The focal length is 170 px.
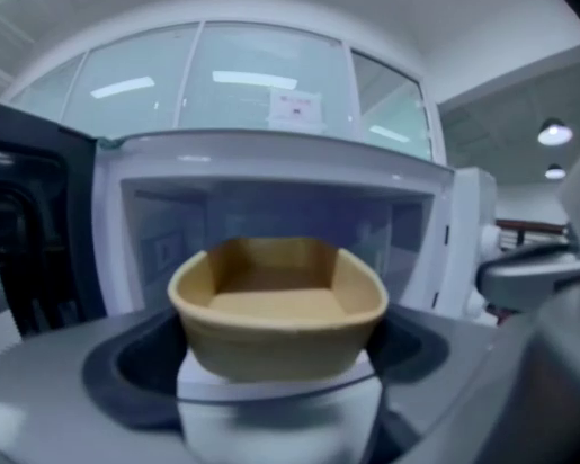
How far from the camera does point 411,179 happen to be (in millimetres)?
128

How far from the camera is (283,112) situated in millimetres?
824

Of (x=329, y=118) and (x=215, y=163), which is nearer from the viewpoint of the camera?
(x=215, y=163)

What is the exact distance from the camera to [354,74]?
896 millimetres

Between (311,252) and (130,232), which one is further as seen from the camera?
(311,252)

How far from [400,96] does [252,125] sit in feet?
5.167

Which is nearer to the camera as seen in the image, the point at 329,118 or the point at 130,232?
the point at 130,232

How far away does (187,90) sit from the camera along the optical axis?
0.670 m

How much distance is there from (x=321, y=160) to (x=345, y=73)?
136.9cm

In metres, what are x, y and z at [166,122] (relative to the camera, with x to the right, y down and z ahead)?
(-0.659, -0.590, 0.669)

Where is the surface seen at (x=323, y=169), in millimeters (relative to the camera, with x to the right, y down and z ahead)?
(23, -42, 110)

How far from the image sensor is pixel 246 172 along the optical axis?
0.328ft

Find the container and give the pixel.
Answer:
(277, 304)

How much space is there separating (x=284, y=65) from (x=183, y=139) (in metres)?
1.204

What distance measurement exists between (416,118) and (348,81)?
0.890 metres

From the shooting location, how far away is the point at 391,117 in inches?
49.67

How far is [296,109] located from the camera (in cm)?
84.1

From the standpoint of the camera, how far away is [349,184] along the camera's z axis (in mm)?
118
